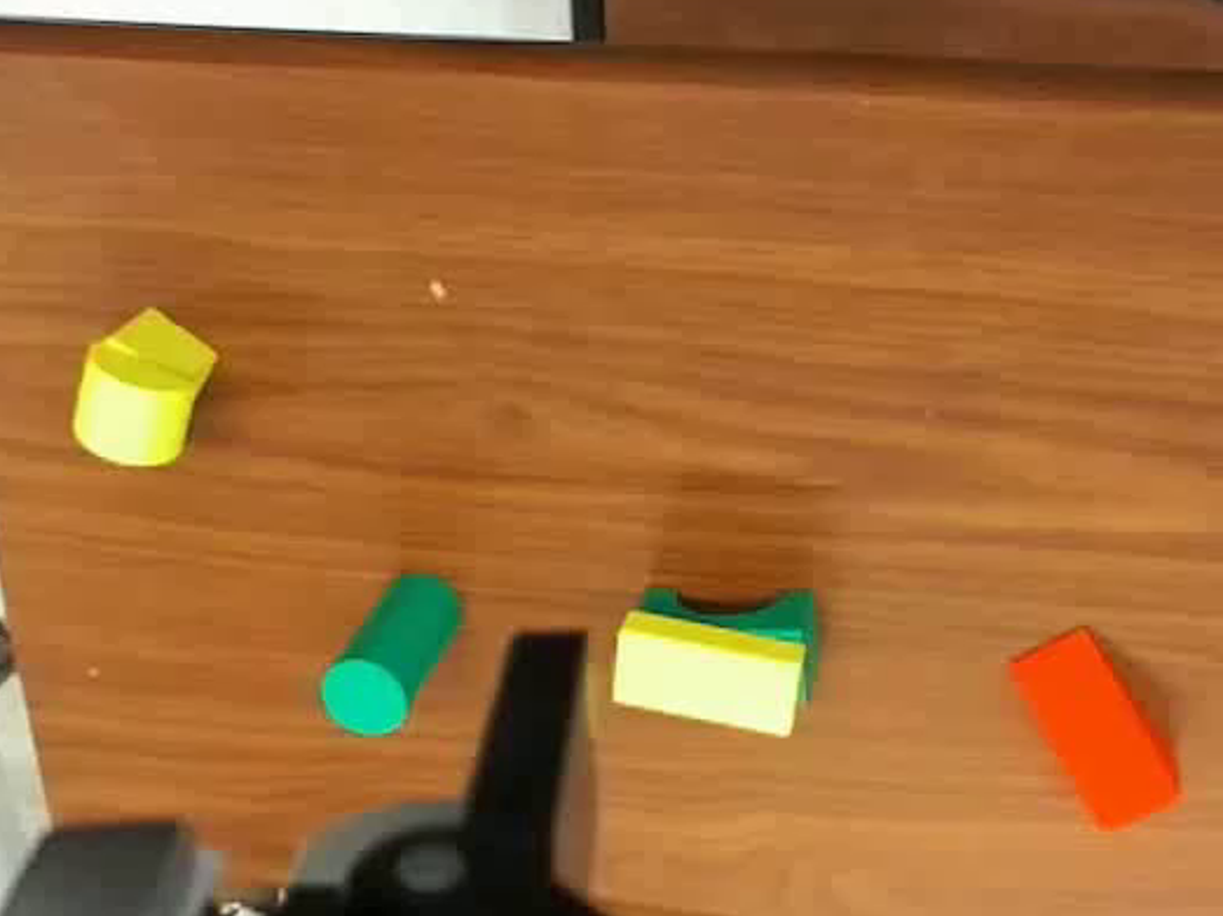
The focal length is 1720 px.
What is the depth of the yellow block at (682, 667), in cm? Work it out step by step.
Real size ≈ 6.3 cm
Edges: (614, 653), (800, 692)
Size in pixels = √((800 − 614)² + (692 − 653)²) = 190 px
Depth = focal length × real size / size in pixels = 1720 × 6.3 / 190 = 57.0 cm
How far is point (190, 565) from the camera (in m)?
0.642
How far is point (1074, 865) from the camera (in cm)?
61.5
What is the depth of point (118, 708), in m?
0.681
